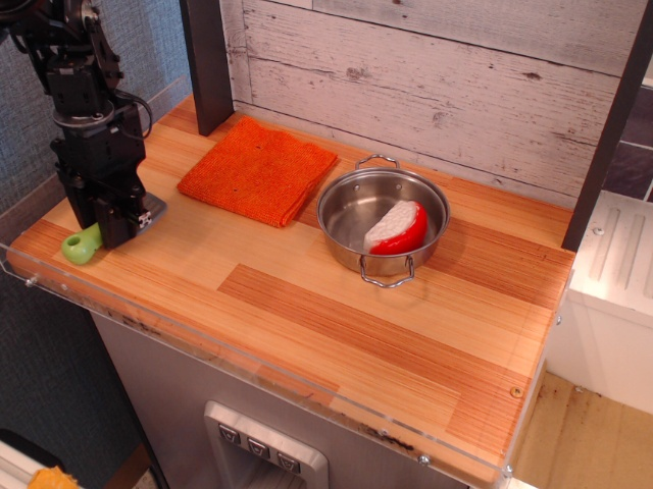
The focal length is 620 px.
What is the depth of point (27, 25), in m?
0.33
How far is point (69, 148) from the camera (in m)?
0.44
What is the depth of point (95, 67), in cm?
40.4
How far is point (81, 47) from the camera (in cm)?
36.3
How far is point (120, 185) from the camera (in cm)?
43.4
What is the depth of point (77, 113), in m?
0.41
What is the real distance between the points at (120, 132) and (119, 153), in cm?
1.5
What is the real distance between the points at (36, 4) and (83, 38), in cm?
6.3
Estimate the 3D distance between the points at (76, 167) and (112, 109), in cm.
5.3
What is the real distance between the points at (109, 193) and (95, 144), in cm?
4.6
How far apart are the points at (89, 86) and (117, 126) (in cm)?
3.9
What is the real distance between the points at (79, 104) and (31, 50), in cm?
4.2
